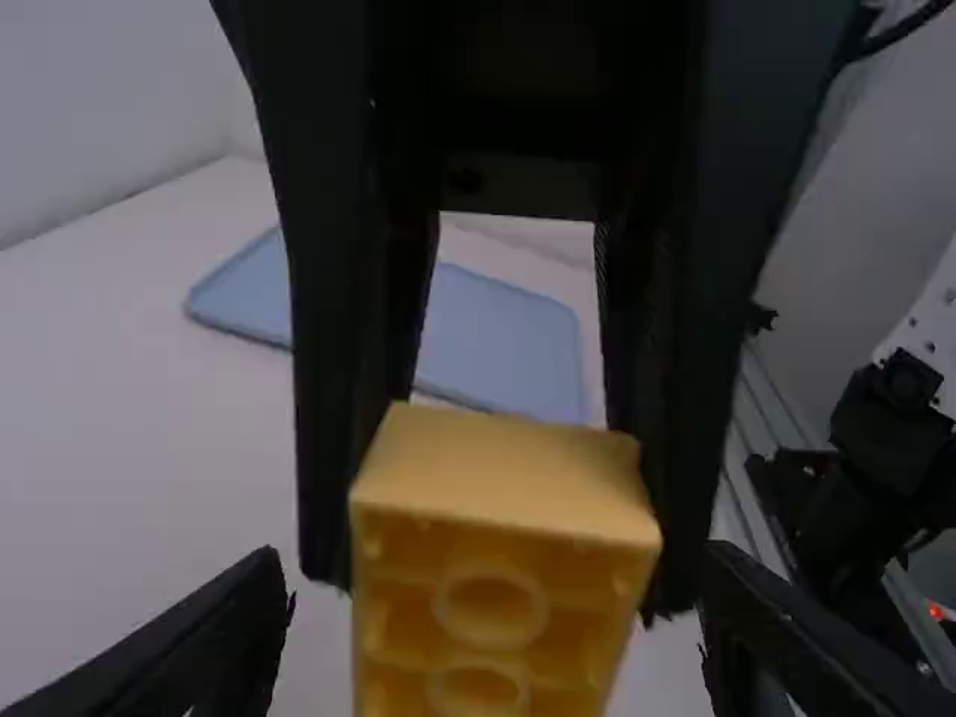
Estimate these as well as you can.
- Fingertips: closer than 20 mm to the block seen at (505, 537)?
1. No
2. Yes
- 1
